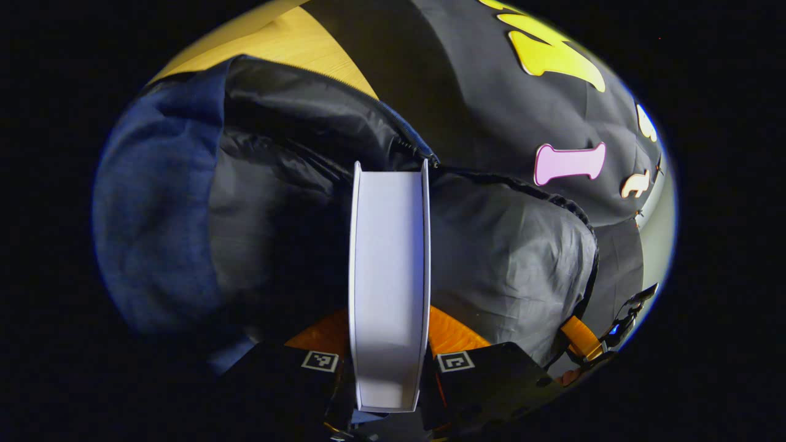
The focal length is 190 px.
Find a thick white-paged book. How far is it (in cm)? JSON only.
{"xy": [391, 226], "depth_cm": 10.0}
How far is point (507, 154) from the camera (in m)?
0.39
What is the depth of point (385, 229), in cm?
9.9
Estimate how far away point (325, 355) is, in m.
0.06
